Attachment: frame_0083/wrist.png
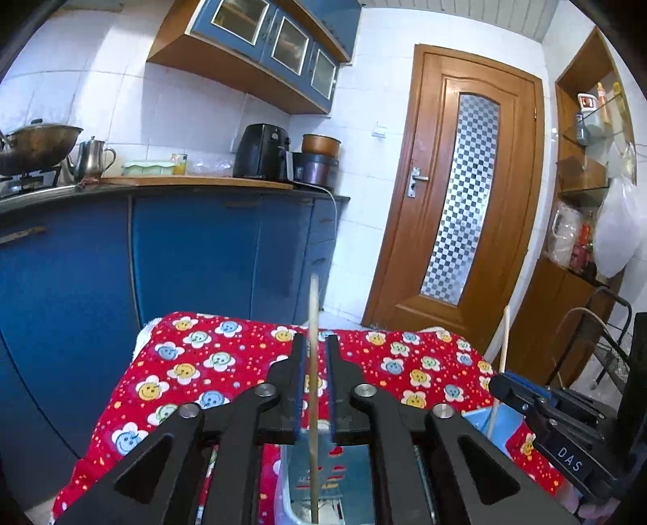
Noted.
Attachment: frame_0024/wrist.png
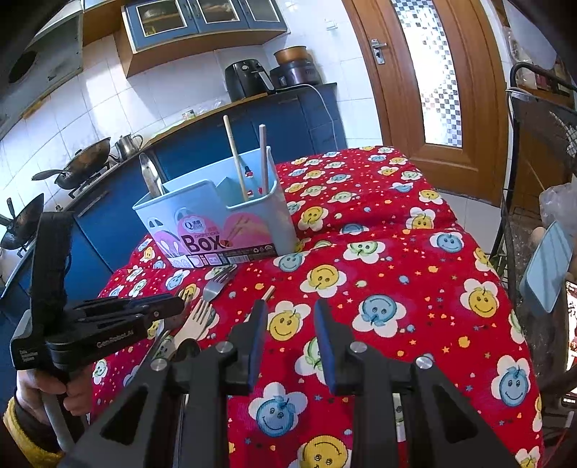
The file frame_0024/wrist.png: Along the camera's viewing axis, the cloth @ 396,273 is 6.7 inches out.
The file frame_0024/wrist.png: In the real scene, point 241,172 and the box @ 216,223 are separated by 2.6 inches, point to point.
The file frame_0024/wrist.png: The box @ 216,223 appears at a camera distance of 8.8 inches.
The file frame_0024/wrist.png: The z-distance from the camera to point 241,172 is 9.4 inches.
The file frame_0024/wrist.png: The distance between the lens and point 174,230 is 9.5 inches.
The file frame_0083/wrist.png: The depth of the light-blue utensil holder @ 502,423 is 5.6 inches.
